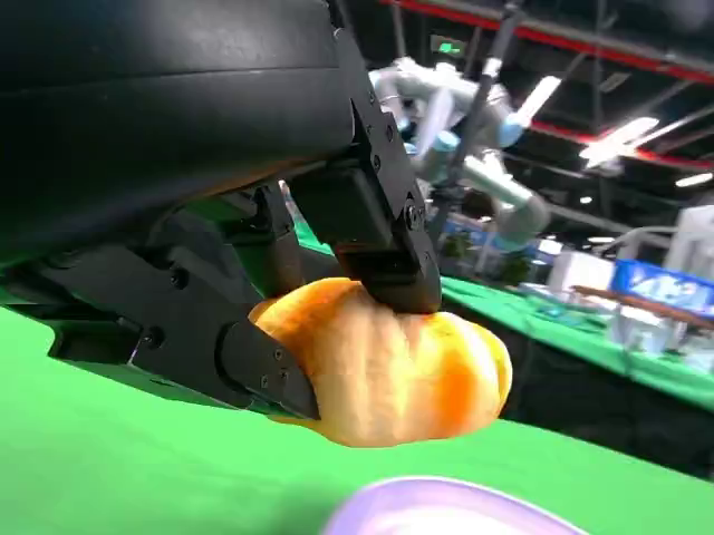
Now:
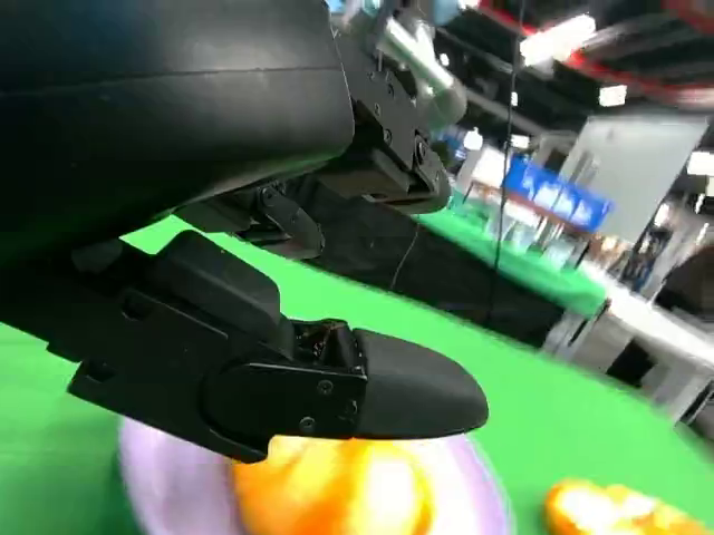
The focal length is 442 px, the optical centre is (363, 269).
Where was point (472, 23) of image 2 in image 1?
[528, 141]
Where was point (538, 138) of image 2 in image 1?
[624, 236]
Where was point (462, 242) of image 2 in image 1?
[584, 355]
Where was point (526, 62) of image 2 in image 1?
[590, 164]
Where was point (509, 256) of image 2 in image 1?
[643, 366]
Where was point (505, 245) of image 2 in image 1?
[635, 354]
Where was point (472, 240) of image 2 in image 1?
[598, 352]
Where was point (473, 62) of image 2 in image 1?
[536, 174]
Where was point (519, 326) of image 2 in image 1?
[675, 448]
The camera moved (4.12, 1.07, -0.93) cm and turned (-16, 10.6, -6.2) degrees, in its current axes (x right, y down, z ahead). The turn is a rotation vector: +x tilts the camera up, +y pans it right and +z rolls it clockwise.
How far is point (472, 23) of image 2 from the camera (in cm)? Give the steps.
Match in image 1: (528, 141)
Lens distortion: small
Without the rotation = (528, 141) rotated by (16, -10.6, 6.2) degrees = (474, 20)
Parallax in y = 20 − 23 = -3 px, too small to triangulate
Depth by eye ≈ 490.1 cm
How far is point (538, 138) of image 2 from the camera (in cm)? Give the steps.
Match in image 1: (624, 236)
Lens distortion: small
Without the rotation = (624, 236) rotated by (16, -10.6, 6.2) degrees = (542, 138)
Parallax in x = 542 − 538 = 4 px, too small to triangulate
Depth by eye ≈ 521.1 cm
